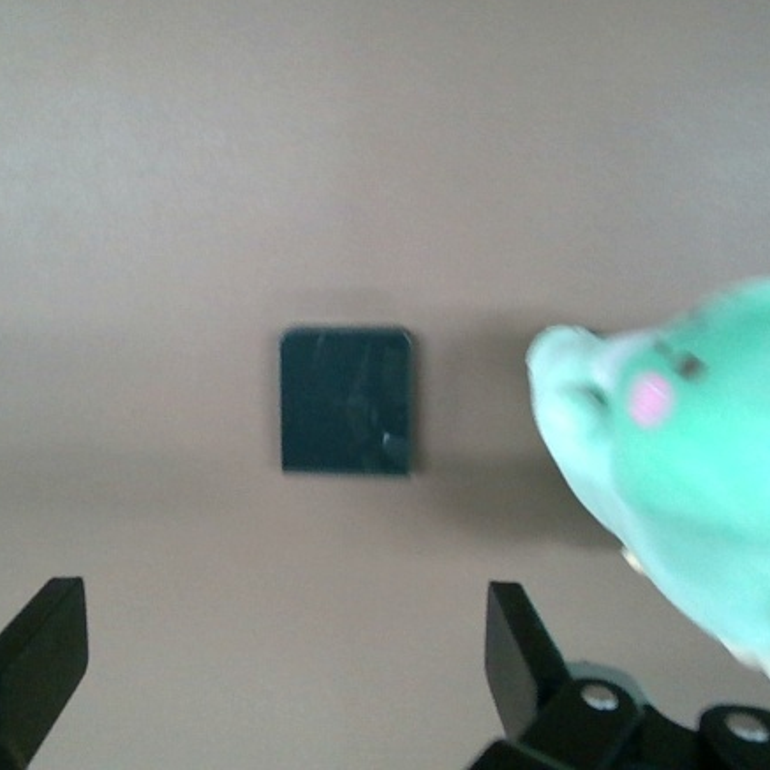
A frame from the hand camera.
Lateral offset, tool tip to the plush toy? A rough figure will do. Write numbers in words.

right by one hundred twenty-eight millimetres

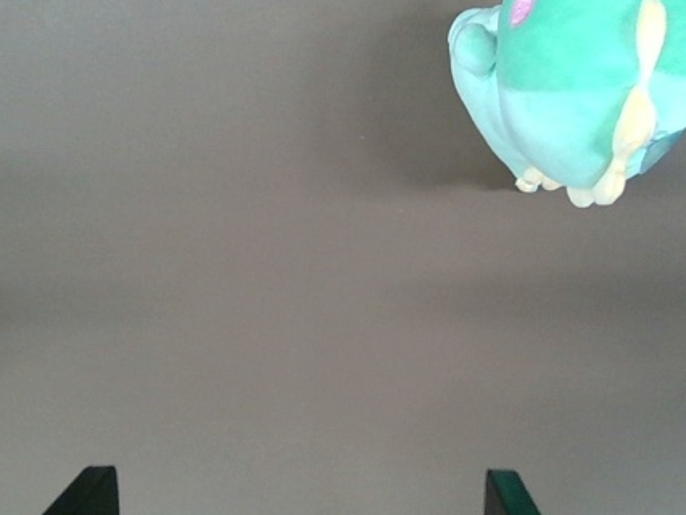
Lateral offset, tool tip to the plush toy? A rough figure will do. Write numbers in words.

right by one hundred seventeen millimetres

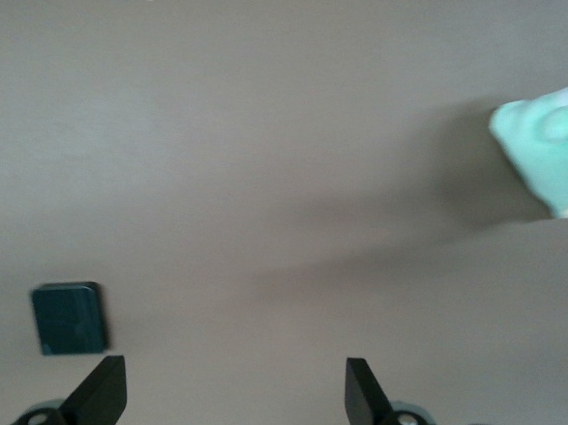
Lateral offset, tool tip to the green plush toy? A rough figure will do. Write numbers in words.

right by two hundred thirty-seven millimetres

